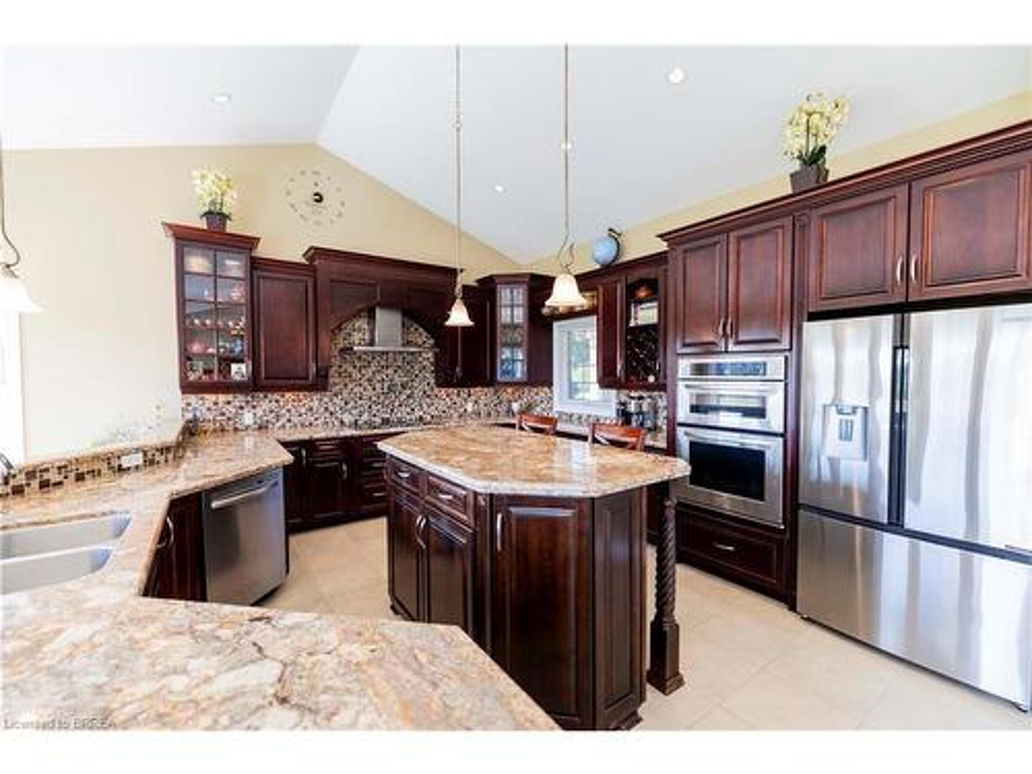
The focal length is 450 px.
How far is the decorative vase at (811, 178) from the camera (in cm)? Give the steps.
Endpoints: (789, 183), (828, 170)
Real span ≈ 23.4 cm
Span in pixels = √((828 − 789)² + (183 − 170)²) = 41 px
Distance from the camera = focal length × real span / span in pixels = 450 × 23.4 / 41 = 256.8 cm
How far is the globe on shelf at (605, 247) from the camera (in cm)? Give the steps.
Endpoints: (607, 228), (607, 266)
Real span ≈ 38.0 cm
Span in pixels = 266 − 228 = 38 px
Distance from the camera = focal length × real span / span in pixels = 450 × 38.0 / 38 = 450.0 cm
